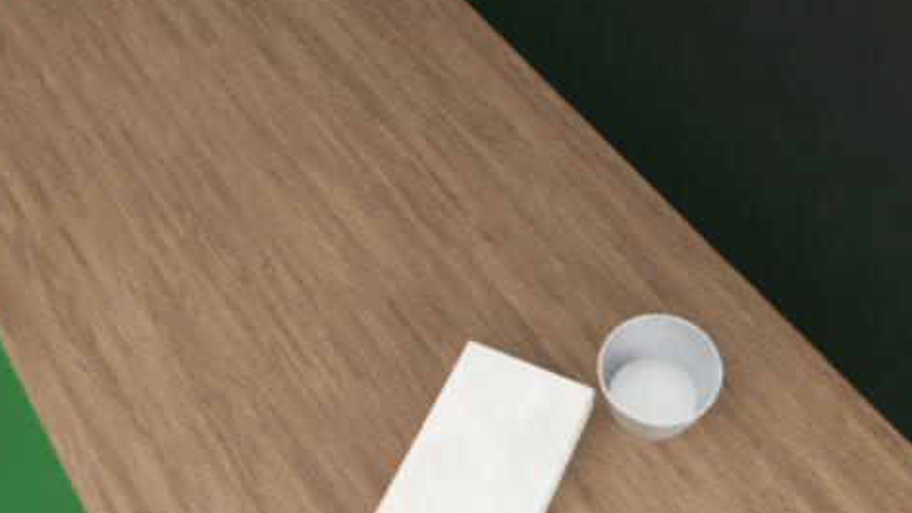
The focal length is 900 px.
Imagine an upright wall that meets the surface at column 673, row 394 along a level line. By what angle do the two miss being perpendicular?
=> 0°
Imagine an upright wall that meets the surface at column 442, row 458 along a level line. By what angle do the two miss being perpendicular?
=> 0°
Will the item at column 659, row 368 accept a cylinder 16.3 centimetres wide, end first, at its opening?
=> nope
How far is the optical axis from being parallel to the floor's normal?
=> 34°
